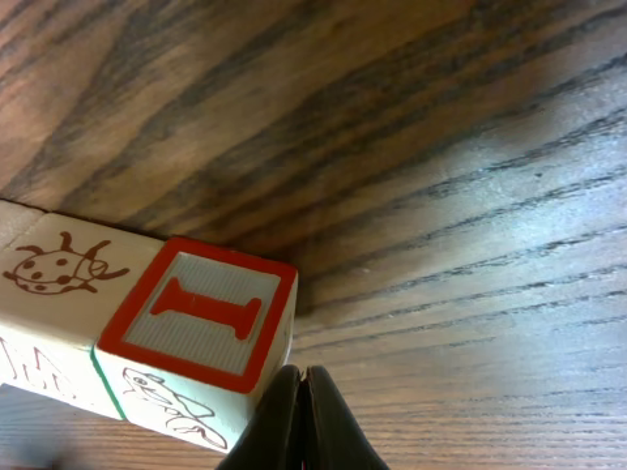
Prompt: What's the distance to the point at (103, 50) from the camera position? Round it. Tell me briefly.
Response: Maybe 7 centimeters.

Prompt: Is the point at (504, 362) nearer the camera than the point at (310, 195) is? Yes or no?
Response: no

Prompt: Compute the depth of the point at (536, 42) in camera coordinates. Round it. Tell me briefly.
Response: 5 centimeters or so.

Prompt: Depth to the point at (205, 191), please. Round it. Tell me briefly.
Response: Somewhere near 8 centimeters.

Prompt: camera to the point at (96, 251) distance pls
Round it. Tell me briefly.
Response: About 9 centimeters.

